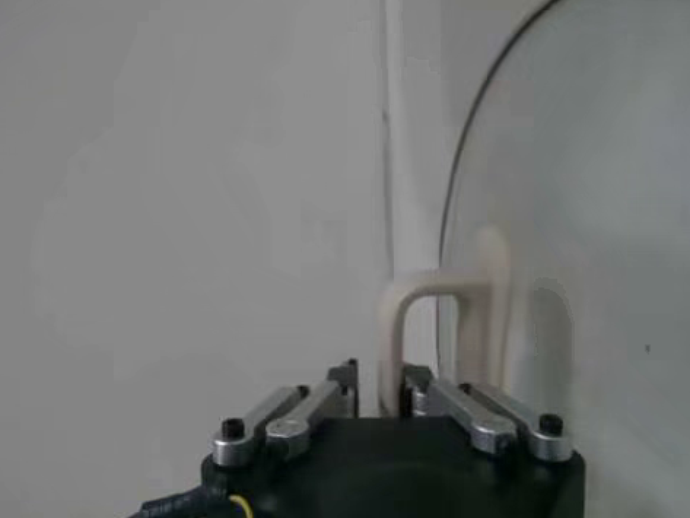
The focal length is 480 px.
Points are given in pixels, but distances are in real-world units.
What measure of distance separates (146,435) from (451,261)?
432 millimetres

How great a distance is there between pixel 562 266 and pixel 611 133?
0.185 ft

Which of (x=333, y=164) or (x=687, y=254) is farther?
(x=333, y=164)

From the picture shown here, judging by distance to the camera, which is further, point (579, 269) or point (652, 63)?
point (579, 269)

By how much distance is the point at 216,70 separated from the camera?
0.476 m

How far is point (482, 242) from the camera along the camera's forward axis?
0.271m

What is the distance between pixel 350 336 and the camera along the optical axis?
559 mm

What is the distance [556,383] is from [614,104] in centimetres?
11.3

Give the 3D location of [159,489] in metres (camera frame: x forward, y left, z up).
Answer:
(0.577, 0.224, -0.278)

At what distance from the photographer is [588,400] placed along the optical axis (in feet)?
0.600

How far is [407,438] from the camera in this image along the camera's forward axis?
0.533ft

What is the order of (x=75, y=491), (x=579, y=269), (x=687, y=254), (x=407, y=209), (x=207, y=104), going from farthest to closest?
(x=75, y=491) → (x=207, y=104) → (x=407, y=209) → (x=579, y=269) → (x=687, y=254)

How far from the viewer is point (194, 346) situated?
0.540m

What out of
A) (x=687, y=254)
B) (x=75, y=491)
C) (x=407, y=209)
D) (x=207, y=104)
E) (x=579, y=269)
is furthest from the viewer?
(x=75, y=491)

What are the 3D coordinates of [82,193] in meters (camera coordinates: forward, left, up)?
(0.488, 0.267, 0.066)

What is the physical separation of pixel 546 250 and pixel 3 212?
20.23 inches

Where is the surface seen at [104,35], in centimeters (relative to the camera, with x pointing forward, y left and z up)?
(45.6, 22.8, 21.1)

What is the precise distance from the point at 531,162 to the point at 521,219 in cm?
2.8

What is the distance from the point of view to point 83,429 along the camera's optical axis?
54.7cm

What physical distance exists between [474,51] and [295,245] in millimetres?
306

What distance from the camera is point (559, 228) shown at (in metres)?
0.194

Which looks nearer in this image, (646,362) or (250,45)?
(646,362)

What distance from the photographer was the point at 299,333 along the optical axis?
1.807 ft
